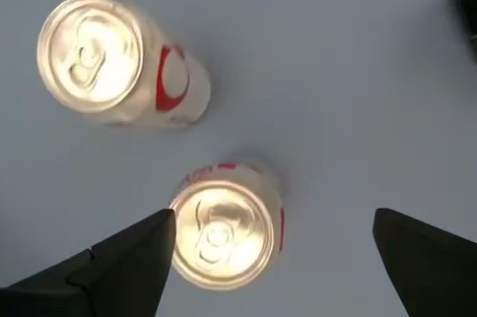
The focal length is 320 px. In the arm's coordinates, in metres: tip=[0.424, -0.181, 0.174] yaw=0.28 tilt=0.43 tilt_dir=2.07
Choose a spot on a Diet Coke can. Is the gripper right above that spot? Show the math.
Diet Coke can: at (226, 205)
Going straight down, the gripper lands at: (276, 212)
Error right in the image ~ -0.025 m
Error up in the image ~ 0.003 m
Image right, in the arm's axes = (cos(yaw), sin(yaw)) = (cos(0.28), sin(0.28)) = (0.961, 0.276)
Image up, in the arm's axes = (-sin(yaw), cos(yaw)) = (-0.276, 0.961)
Move = error right * image right + error up * image up = -0.025 * (0.961, 0.276) + 0.003 * (-0.276, 0.961) = (-0.025, -0.004) m
Target = tip + move = (0.424, -0.181) + (-0.025, -0.004) = (0.399, -0.185) m
Length of the move = sqrt((-0.025)**2 + (-0.004)**2) = 0.025 m
Lined up (within 0.02 m)? 0.025 >= 0.02, so no
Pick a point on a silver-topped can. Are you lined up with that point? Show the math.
Silver-topped can: at (127, 79)
Going straight down, the gripper lands at: (276, 212)
Error right in the image ~ -0.075 m
Error up in the image ~ 0.068 m
Image right, in the arm's axes = (cos(yaw), sin(yaw)) = (cos(0.28), sin(0.28)) = (0.961, 0.276)
Image up, in the arm's axes = (-sin(yaw), cos(yaw)) = (-0.276, 0.961)
Move = error right * image right + error up * image up = -0.075 * (0.961, 0.276) + 0.068 * (-0.276, 0.961) = (-0.091, 0.045) m
Target = tip + move = (0.424, -0.181) + (-0.091, 0.045) = (0.333, -0.136) m
Length of the move = sqrt((-0.091)**2 + 0.045**2) = 0.102 m
Lined up (within 0.02 m)? 0.102 >= 0.02, so no
